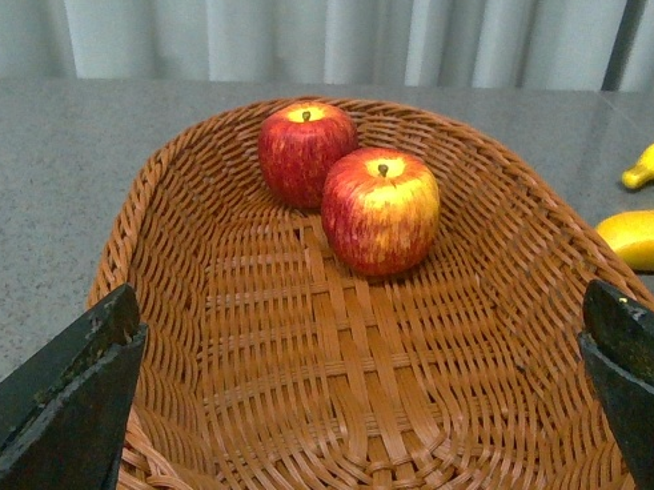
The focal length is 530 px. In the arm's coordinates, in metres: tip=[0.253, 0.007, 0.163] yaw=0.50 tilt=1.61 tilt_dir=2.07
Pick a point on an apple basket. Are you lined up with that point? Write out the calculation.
Apple basket: pixel (279, 357)
Where the gripper would land if it went straight down: below the image
Gap right in the image ≈ -0.018 m
Gap up in the image ≈ 0.113 m
Image right, in the arm's axes = (cos(yaw), sin(yaw)) = (cos(0.50), sin(0.50)) = (0.878, 0.479)
Image up, in the arm's axes = (-sin(yaw), cos(yaw)) = (-0.479, 0.878)
Move = gap right × image right + gap up × image up = -0.018 × (0.878, 0.479) + 0.113 × (-0.479, 0.878) = (-0.070, 0.091) m
Goal = tip + move = (0.253, 0.007) + (-0.070, 0.091) = (0.183, 0.098) m
Distance to move = √((-0.070)² + 0.091²) = 0.115 m
Lined up (within 0.02 m)? 0.115 ≥ 0.02, so no
